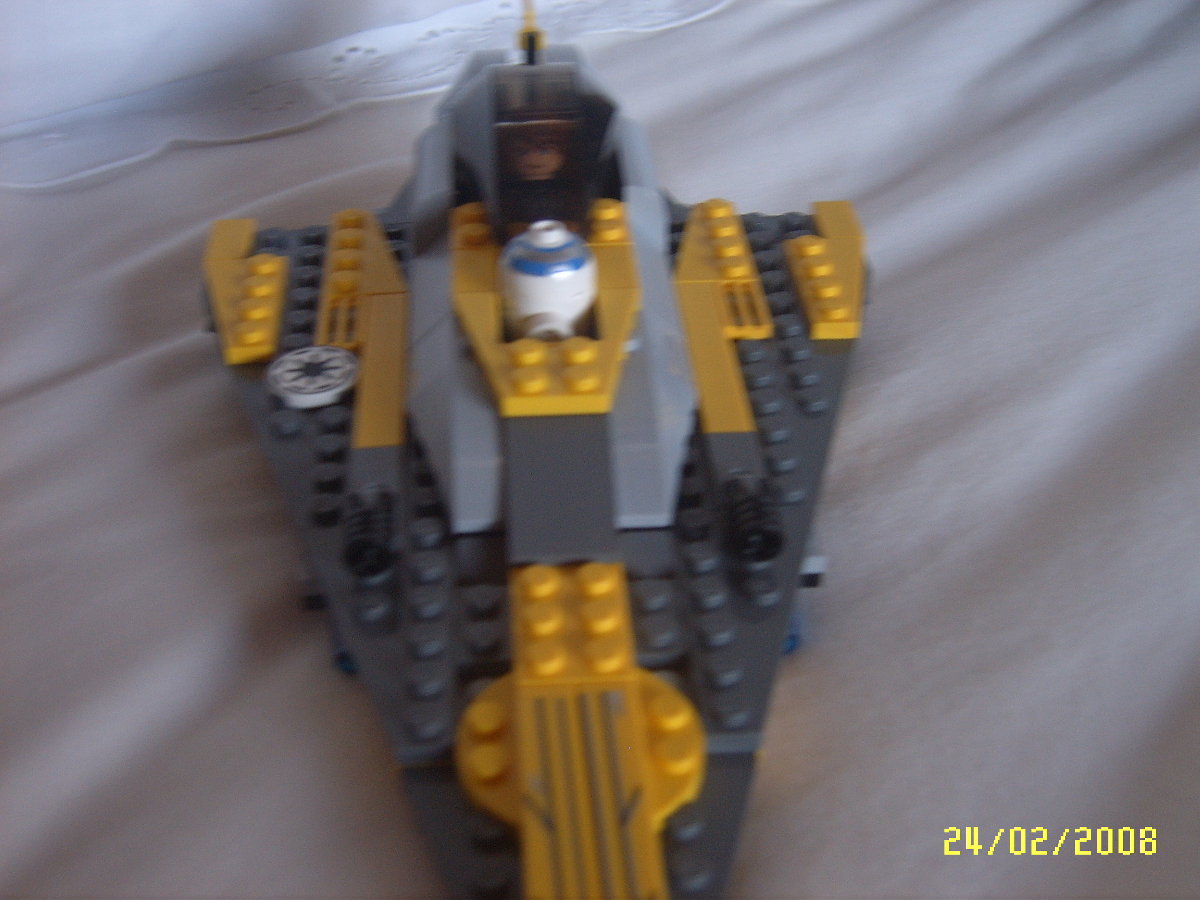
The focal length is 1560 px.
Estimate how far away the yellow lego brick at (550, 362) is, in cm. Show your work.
Endpoints: (596, 198), (596, 414)
True span ≈ 3.6 cm
Span in pixels = 414 - 198 = 216 px
Depth = focal length · true span / span in pixels = 1560 · 3.6 / 216 = 26.0 cm
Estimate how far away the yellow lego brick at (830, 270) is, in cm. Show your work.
Endpoints: (823, 201), (830, 340)
True span ≈ 2.7 cm
Span in pixels = √((830 - 823)² + (340 - 201)²) = 139 px
Depth = focal length · true span / span in pixels = 1560 · 2.7 / 139 = 30.3 cm
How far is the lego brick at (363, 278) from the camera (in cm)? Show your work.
Endpoints: (371, 213), (353, 350)
True span ≈ 2.6 cm
Span in pixels = √((371 - 353)² + (350 - 213)²) = 138 px
Depth = focal length · true span / span in pixels = 1560 · 2.6 / 138 = 29.4 cm
